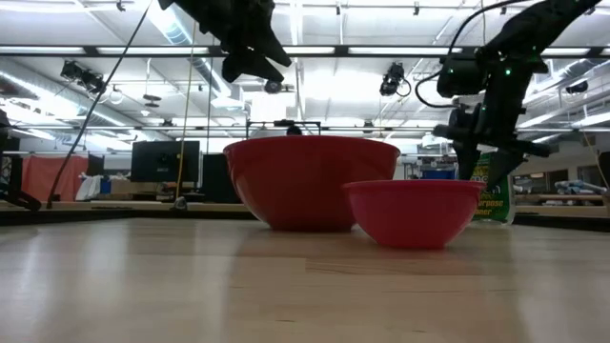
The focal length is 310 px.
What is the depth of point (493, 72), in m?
0.496
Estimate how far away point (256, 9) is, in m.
0.433
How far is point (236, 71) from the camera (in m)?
0.510
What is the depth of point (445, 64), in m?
0.538
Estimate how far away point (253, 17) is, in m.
0.430
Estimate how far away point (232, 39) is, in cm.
49.0
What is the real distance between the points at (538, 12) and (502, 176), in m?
0.250
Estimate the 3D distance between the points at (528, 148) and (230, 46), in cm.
51.9
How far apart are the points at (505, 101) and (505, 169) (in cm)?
11.1
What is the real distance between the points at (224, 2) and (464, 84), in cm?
40.3
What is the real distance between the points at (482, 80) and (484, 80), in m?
0.012
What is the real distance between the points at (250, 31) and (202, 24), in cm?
9.2
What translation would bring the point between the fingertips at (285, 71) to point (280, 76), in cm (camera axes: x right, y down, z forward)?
-0.9, 0.2, 1.9
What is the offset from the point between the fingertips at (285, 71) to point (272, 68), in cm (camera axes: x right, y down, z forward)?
-2.3, -1.3, 2.0
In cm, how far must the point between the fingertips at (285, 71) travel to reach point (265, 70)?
3.8
